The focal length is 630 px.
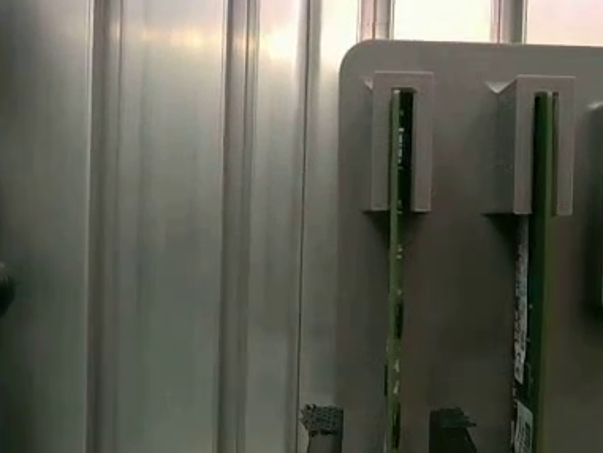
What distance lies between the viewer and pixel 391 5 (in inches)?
7.27

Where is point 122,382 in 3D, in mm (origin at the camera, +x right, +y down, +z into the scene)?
(-54, 47, 194)

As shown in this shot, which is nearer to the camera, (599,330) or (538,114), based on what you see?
(538,114)

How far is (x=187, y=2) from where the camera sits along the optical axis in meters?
0.190

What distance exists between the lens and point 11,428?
19.5 cm

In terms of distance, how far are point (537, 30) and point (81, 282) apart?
0.155 m

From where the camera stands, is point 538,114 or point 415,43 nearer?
point 538,114

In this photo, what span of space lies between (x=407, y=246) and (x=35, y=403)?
4.77 inches

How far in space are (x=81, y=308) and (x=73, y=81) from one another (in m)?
0.067

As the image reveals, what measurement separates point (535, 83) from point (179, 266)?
11.4 centimetres

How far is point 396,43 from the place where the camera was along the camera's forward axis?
0.587 ft

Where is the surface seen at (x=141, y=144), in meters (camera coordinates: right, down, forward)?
(-0.047, -0.024, 0.192)

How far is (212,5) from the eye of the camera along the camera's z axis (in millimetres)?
189

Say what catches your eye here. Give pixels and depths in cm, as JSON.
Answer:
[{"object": "grey holder", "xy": [472, 322], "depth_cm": 17.7}]

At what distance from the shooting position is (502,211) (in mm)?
167

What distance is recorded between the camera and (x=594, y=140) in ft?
0.563

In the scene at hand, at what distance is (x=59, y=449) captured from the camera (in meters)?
0.194
